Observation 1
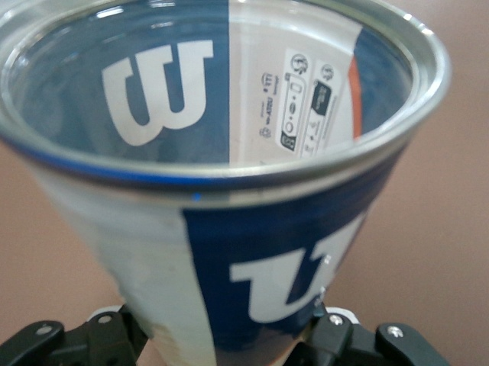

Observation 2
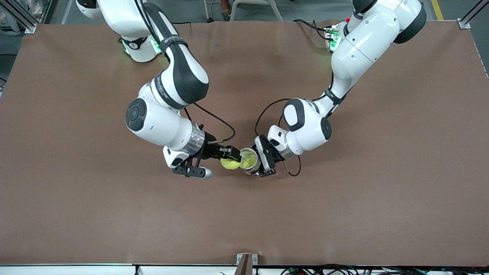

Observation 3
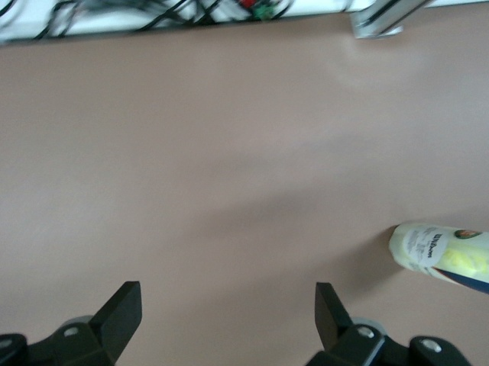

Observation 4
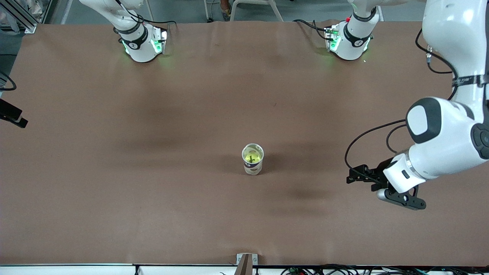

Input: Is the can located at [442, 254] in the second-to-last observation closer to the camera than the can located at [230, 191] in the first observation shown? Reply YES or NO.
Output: NO
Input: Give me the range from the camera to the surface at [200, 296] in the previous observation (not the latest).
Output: ~40.2 cm
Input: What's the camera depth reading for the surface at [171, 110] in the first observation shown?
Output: ~15.7 cm
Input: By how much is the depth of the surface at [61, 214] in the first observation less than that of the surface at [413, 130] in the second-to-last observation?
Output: 24.7 cm
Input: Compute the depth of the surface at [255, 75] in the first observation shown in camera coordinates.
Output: ~15.7 cm
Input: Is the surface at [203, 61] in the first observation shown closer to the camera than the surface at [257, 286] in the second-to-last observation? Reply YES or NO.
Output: YES
